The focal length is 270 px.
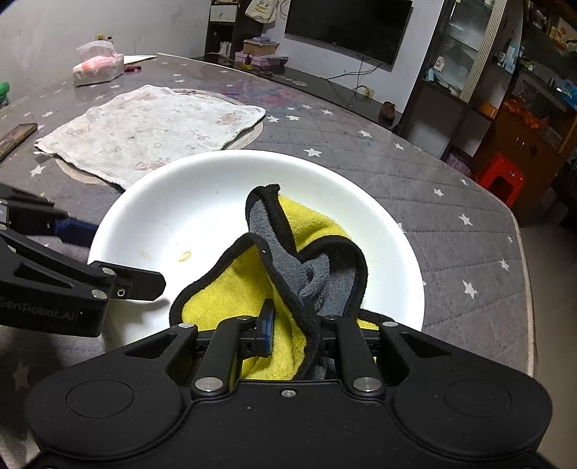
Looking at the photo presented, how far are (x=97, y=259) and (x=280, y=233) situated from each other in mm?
117

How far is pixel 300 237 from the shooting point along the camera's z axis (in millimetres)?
171

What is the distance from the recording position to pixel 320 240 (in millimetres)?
160

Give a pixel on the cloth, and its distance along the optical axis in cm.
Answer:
(252, 289), 15.3 cm

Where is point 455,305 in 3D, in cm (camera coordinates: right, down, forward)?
(16.3, 6.5, 21.9)

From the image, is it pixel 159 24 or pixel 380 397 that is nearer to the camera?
pixel 380 397

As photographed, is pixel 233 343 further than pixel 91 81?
No

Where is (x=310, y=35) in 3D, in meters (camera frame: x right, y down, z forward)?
(0.204, -1.809, 1.884)

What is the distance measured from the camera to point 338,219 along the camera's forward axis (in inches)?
9.31

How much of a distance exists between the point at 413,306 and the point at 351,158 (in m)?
0.259

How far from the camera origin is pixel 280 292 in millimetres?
113

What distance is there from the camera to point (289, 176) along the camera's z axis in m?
0.248

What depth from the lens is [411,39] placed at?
59.51 inches

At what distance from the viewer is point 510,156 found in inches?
58.10

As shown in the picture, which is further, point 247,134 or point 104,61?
point 104,61

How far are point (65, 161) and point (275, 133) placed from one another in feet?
0.989

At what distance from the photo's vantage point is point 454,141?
5.602 feet

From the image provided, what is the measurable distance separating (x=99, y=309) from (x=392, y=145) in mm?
477
